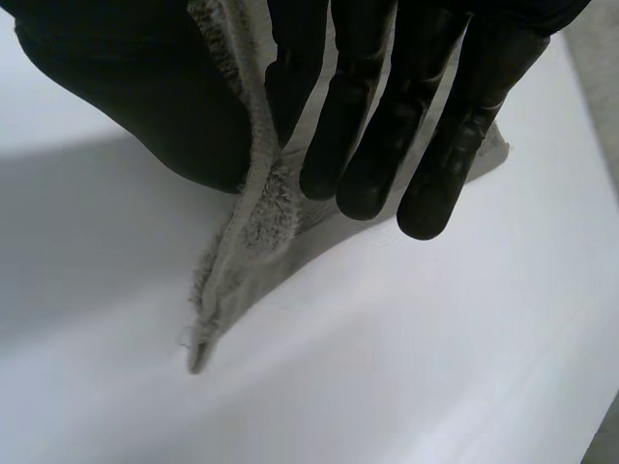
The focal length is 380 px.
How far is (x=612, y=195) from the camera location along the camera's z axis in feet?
1.912

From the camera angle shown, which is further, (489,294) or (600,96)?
(600,96)

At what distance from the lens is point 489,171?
413 mm

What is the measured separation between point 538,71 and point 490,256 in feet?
1.049

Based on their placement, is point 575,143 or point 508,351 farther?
point 575,143

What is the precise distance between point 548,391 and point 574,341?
0.086m

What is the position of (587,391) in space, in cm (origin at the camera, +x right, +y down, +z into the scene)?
(37.8, 21.9, 50.6)

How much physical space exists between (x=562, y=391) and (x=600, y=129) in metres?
0.382

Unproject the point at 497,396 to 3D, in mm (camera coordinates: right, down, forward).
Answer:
(202, 177, 398)

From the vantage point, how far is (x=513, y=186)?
1.444 feet

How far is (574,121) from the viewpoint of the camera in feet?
1.900

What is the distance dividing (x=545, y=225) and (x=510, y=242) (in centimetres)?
8.8

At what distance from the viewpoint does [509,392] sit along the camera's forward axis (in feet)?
1.338

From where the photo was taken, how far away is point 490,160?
0.414 m

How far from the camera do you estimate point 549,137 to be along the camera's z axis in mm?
525

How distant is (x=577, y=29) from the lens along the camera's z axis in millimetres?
545
